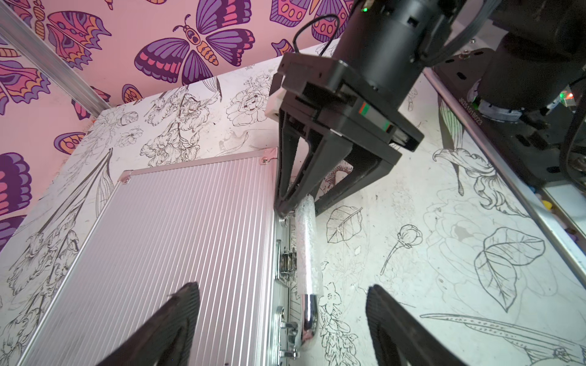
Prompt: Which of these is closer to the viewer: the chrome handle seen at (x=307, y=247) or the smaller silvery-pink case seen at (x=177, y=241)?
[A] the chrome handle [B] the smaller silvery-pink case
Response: [A]

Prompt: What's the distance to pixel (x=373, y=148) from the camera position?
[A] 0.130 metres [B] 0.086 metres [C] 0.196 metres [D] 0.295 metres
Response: [A]

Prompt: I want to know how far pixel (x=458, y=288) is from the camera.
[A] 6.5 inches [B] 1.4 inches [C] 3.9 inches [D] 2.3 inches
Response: [A]

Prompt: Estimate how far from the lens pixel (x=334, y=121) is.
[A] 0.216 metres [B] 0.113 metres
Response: [B]

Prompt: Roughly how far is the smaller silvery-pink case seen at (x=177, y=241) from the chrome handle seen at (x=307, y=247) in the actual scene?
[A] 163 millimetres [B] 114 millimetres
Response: [B]

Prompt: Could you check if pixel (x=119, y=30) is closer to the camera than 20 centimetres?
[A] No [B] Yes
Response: [A]

